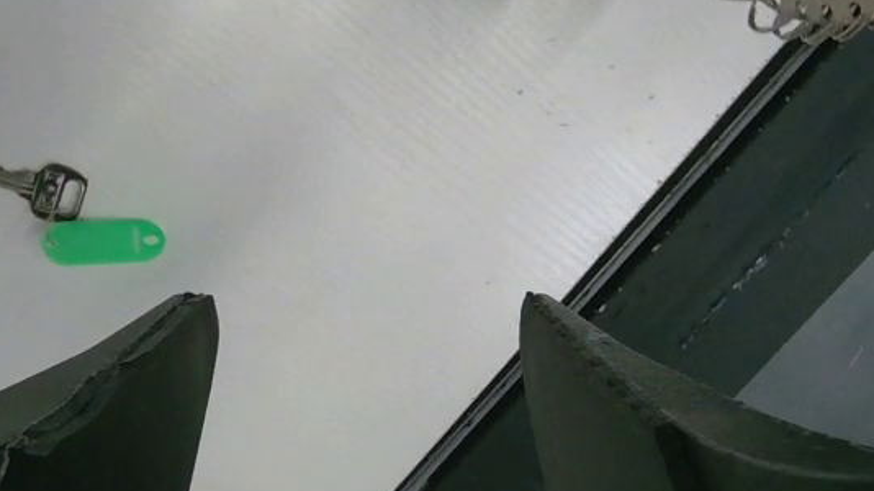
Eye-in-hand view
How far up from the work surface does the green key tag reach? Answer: 1.9cm
